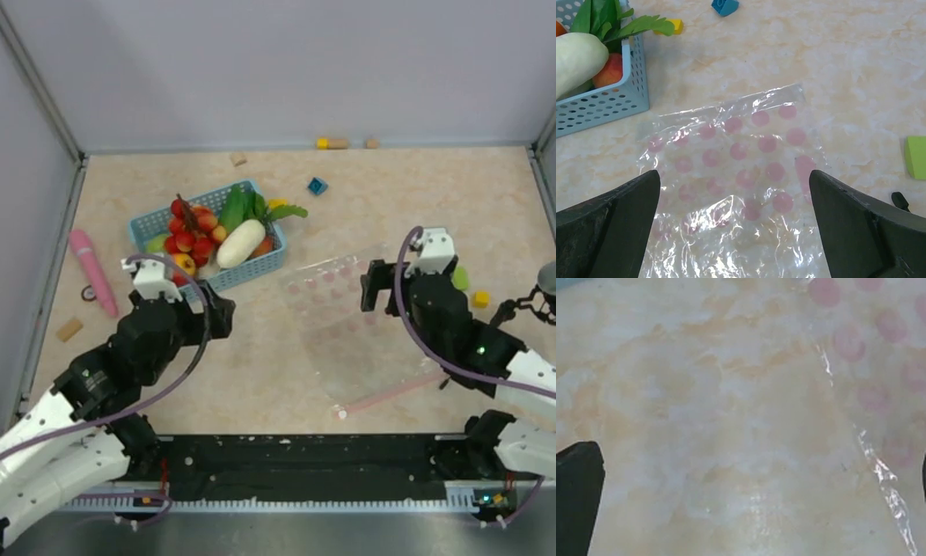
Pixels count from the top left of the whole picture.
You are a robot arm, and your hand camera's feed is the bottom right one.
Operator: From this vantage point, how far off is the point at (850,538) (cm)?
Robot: I'd estimate 36.4 cm.
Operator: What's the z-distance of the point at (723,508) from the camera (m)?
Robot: 0.339 m or so.
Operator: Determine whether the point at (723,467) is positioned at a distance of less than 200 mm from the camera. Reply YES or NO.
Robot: NO
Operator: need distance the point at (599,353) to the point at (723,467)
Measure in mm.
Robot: 100 mm or so.
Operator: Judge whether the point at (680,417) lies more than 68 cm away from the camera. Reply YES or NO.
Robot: NO
